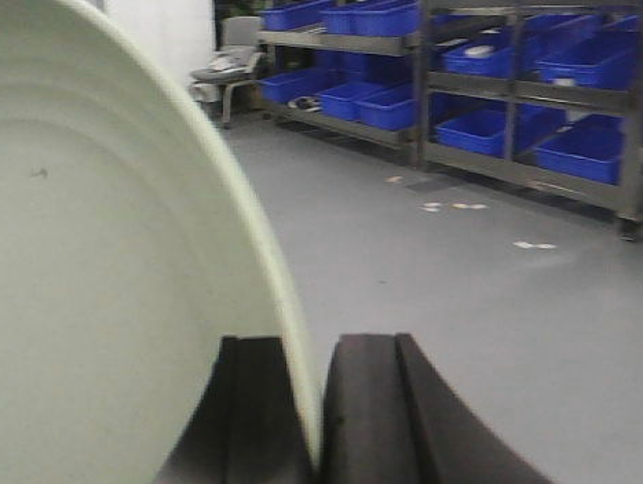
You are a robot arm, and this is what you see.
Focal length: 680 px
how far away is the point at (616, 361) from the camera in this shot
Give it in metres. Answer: It's 1.756 m away.
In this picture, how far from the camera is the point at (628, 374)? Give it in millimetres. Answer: Approximately 1701 mm.
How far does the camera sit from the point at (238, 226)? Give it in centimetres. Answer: Maybe 12.6 cm.
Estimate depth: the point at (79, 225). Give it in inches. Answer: Estimated at 6.4 in.
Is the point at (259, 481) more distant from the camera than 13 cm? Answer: No
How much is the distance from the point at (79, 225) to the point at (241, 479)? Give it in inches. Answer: Best guess: 3.8 in.
